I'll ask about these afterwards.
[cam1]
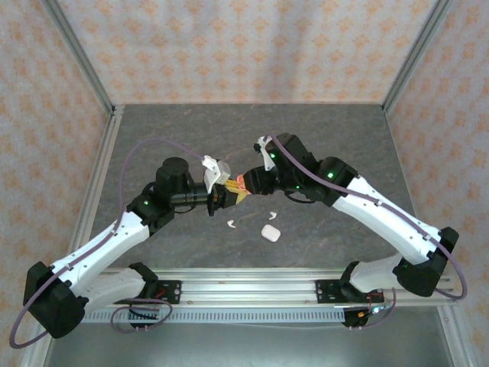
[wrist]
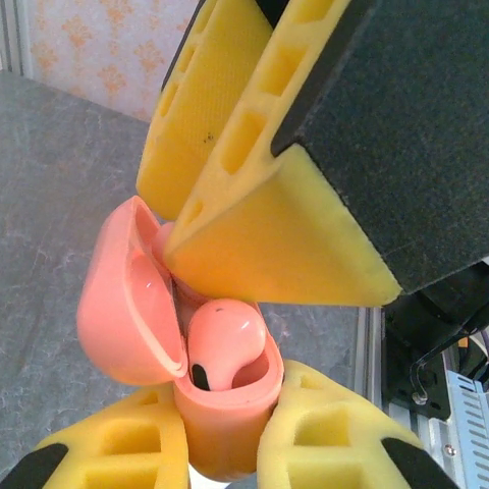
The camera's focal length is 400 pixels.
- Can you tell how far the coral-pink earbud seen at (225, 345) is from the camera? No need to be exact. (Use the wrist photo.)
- approximately 7 cm
